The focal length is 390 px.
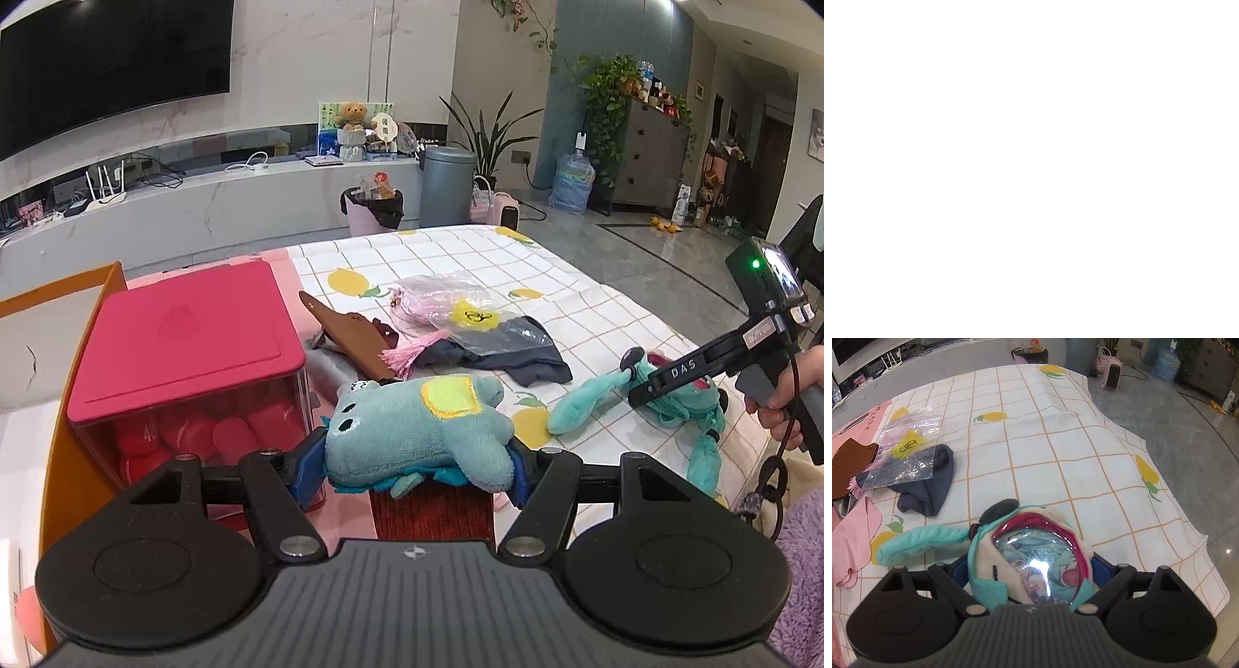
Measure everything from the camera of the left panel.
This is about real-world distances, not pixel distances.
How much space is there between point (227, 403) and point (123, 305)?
0.325 feet

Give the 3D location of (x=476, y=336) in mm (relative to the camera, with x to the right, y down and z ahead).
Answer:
(56, -6, 341)

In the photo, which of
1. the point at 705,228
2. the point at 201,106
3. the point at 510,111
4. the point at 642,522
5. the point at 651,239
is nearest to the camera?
the point at 642,522

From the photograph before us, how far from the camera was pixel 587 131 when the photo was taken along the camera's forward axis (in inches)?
86.92

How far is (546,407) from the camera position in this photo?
1.001ft

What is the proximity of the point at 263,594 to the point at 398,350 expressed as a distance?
0.911 feet

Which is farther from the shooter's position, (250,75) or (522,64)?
(522,64)

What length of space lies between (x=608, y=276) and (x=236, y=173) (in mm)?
1685

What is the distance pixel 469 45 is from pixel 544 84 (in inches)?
24.54

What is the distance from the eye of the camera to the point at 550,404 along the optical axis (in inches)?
12.14

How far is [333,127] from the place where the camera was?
1.58 metres

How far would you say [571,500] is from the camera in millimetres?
71

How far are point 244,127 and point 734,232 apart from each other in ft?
16.09

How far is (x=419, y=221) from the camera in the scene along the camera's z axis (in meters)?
1.78

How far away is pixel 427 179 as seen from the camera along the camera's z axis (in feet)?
5.33

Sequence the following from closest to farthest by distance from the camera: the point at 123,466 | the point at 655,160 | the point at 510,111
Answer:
the point at 123,466
the point at 510,111
the point at 655,160

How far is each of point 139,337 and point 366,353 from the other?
16.7 cm

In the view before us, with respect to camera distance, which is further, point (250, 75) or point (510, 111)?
point (510, 111)

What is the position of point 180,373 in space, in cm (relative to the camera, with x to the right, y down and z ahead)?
(-9.7, 1.2, 13.9)

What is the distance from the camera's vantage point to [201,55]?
1044mm

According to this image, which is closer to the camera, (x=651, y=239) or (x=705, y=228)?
(x=651, y=239)

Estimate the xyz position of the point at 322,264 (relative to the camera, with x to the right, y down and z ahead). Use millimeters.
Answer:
(-113, -99, 468)

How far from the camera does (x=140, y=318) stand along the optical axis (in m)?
0.17
